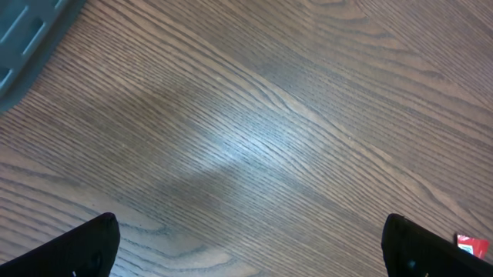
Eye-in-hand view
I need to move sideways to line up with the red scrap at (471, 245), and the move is 26.1 centimetres right.
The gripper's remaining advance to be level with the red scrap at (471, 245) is 13.5 centimetres.
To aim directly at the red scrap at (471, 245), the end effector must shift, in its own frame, down.
